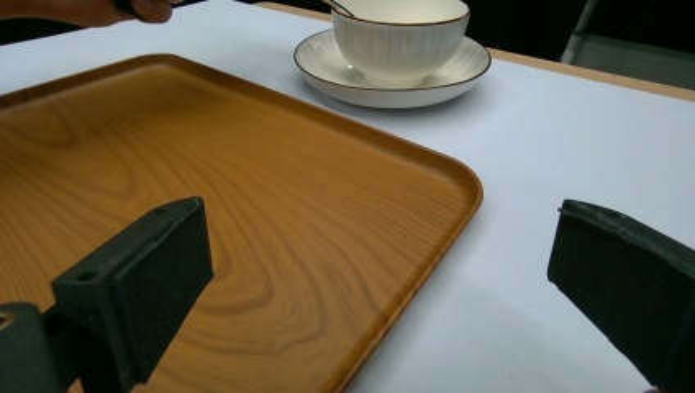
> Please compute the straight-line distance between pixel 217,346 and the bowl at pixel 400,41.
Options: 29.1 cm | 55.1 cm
29.1 cm
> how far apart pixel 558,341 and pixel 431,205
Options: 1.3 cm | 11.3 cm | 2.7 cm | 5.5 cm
11.3 cm
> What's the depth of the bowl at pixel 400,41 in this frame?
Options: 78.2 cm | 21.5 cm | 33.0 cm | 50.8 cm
33.0 cm
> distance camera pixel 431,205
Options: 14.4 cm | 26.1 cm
26.1 cm
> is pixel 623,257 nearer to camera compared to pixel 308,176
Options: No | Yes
Yes
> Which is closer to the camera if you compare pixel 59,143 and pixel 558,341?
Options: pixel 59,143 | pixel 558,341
pixel 558,341
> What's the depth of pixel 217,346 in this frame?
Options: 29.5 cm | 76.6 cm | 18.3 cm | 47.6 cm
18.3 cm
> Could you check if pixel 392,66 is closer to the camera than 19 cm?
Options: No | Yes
No
